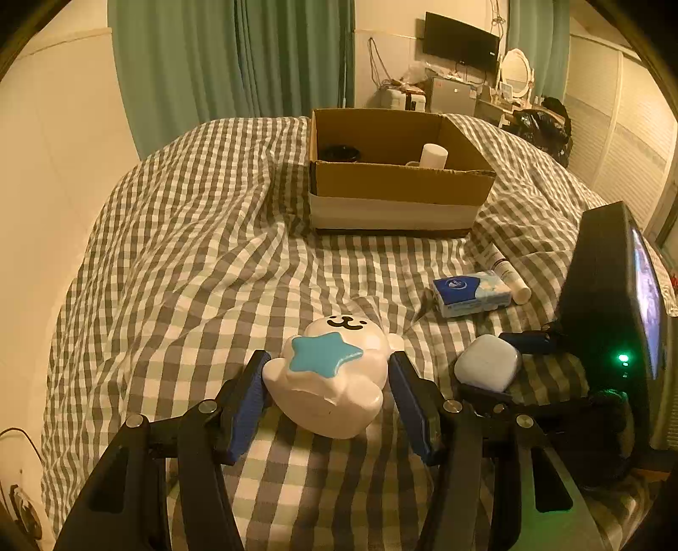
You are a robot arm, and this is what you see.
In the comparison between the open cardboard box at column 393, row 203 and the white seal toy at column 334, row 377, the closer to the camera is the white seal toy.
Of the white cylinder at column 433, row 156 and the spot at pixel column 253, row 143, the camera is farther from the spot at pixel column 253, row 143.
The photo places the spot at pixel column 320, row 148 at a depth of 39 cm.
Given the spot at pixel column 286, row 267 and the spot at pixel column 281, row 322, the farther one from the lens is the spot at pixel column 286, row 267.
